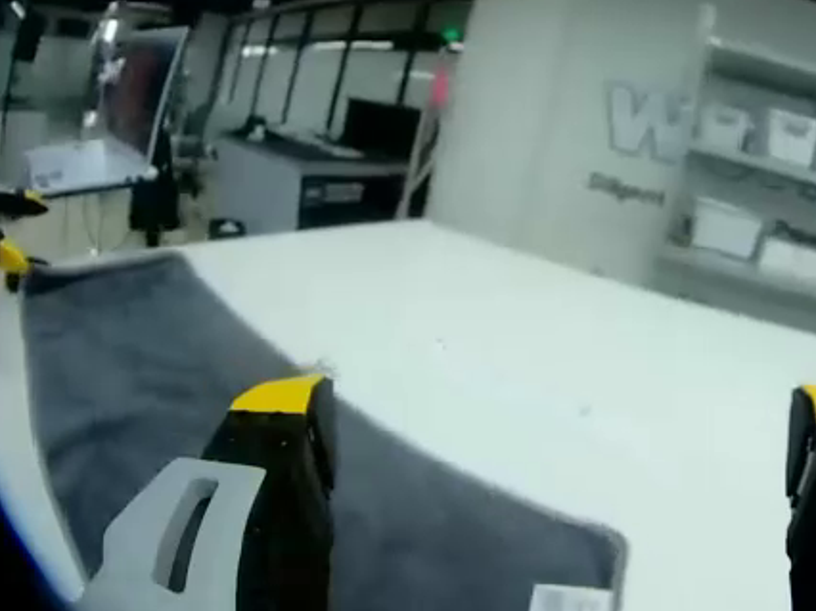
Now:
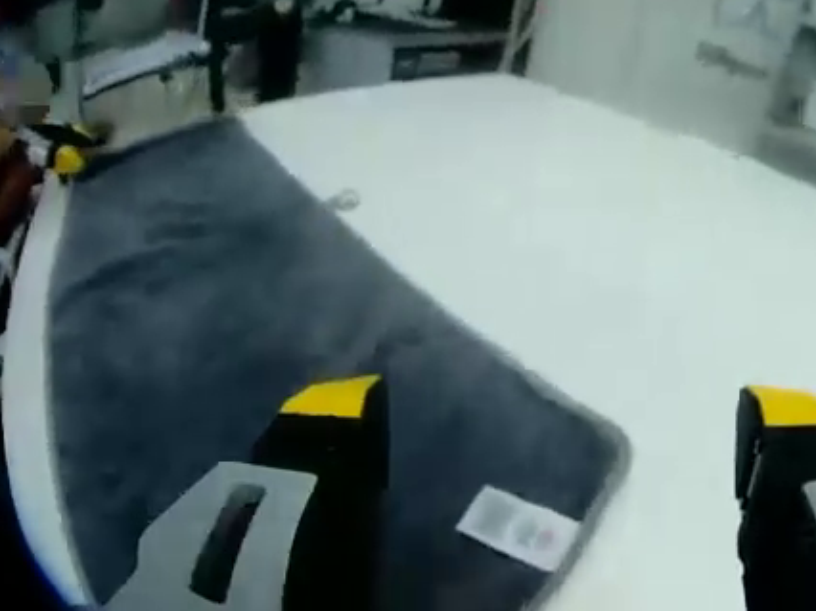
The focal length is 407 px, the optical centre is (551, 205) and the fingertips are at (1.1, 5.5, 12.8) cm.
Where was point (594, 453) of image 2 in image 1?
[602, 548]
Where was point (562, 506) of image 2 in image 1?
[594, 584]
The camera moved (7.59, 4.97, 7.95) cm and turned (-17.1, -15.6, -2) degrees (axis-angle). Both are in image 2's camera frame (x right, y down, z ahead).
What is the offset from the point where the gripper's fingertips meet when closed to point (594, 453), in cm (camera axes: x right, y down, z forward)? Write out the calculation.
Same point in image 1: (602, 548)
Lens distortion: significant, but it mostly cancels in the depth
Without the rotation = (602, 548) rotated by (17.1, 15.6, 2) degrees = (693, 395)
Parallax in x = 693 − 594 = 99 px
Pixels from centre = 693 − 551 = 142 px
Depth = (focal length × move right − pixels from centre × move ahead) ÷ parallax = (407 × 7.59 − 142 × 7.95) ÷ 99 = (3089.13 − 1128.9) ÷ 99 = 1960.23 ÷ 99 = 19.8 cm
Right of the camera ≈ 2.4 cm
Down from the camera ≈ 14.0 cm
Offset = (right, down, depth) − fingertips = (2.4, 14.0, 19.8) − (1.1, 5.5, 12.8) = (1.3, 8.5, 7.0) cm
Between the fingers? no
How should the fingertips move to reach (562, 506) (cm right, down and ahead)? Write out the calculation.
Same point in image 1: (594, 584)
Lens distortion: significant, but it mostly cancels in the depth
Without the rotation = (594, 584) rotated by (17.1, 15.6, 2) degrees = (683, 418)
Parallax in x = 683 − 562 = 121 px
Pixels from centre = 683 − 551 = 132 px
Depth = (focal length × move right − pixels from centre × move ahead) ÷ parallax = (407 × 7.59 − 132 × 7.95) ÷ 121 = (3089.13 − 1049.4) ÷ 121 = 2039.73 ÷ 121 = 16.9 cm
Right of the camera ≈ 0.6 cm
Down from the camera ≈ 15.7 cm
Offset = (right, down, depth) − fingertips = (0.6, 15.7, 16.9) − (1.1, 5.5, 12.8) = (-0.5, 10.2, 4.1) cm
Between the fingers? no
